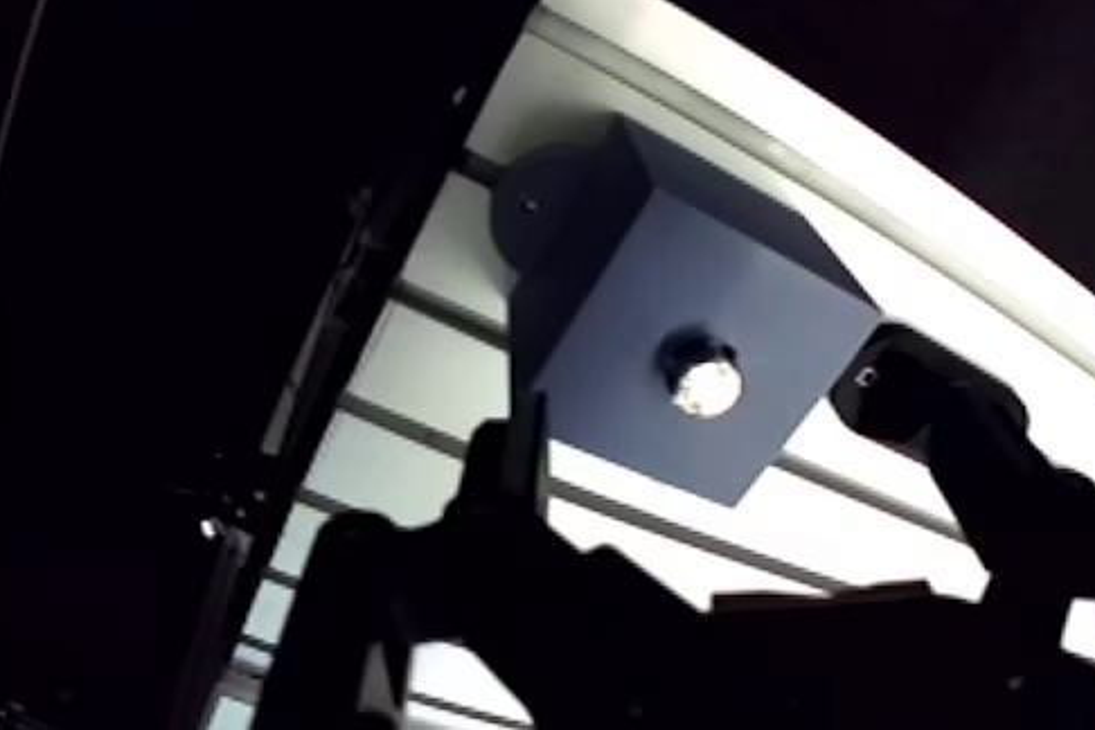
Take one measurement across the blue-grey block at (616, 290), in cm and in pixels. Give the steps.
Physical size ≈ 11.1 cm
Opposite edges: (494, 221), (813, 403)
Size in the image = √((813 - 494)² + (403 - 221)²) = 367 px
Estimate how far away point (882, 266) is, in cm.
29.8
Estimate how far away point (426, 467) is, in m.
0.321
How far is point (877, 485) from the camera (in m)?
0.351
